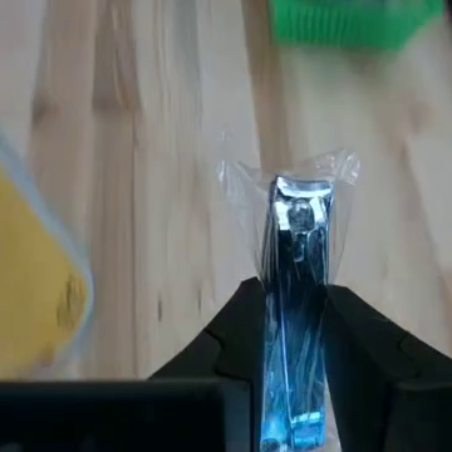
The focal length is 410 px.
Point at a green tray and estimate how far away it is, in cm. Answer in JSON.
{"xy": [325, 23], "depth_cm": 35.4}
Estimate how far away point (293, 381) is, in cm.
10.6
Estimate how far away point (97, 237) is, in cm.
28.3
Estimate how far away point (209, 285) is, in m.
0.283
